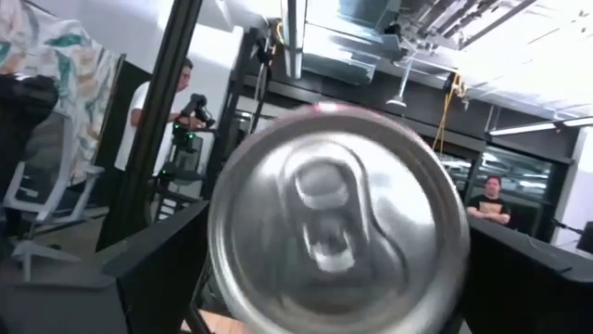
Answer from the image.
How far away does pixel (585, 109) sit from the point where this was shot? Approximately 153.3 in.
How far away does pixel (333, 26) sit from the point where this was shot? Approximately 141.0 in.
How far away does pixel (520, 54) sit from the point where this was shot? Approximately 130.0 in.
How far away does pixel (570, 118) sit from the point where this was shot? Approximately 152.9 in.
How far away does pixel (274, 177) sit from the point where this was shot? Approximately 3.2 in.
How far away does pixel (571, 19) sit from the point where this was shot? Approximately 107.6 in.
